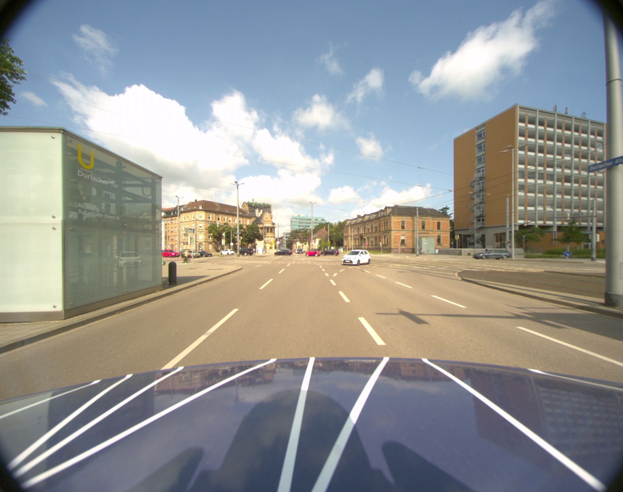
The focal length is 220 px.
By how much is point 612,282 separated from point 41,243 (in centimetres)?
2112

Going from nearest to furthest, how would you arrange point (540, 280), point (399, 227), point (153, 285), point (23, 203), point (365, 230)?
point (23, 203), point (153, 285), point (540, 280), point (399, 227), point (365, 230)

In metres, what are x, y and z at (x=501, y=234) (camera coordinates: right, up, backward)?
(51.95, 3.88, -60.22)

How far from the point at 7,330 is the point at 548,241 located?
79651mm

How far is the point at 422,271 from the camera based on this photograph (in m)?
15.7

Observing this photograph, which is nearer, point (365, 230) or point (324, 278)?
point (324, 278)

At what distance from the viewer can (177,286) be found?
978 cm

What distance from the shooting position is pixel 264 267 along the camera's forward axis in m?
20.5

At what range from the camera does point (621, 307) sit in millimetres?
5969

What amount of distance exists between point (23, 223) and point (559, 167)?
91445mm

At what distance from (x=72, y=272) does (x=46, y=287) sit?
1.87 feet

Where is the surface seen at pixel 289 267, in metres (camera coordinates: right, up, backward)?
(-2.08, -1.71, -20.02)

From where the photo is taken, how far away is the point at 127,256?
6549mm

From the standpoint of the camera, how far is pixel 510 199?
56.8 metres

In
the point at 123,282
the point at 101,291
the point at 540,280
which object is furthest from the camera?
the point at 540,280

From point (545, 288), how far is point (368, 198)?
48.7 ft

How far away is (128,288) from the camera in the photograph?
6533 millimetres

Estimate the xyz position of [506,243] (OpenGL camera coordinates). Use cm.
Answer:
(4930, 112, -5564)

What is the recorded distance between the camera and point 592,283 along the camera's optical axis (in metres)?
10.4

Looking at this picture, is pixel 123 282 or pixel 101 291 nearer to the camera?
pixel 101 291

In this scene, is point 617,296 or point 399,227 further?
point 399,227

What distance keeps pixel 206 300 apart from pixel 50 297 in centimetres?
357

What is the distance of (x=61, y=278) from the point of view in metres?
4.68
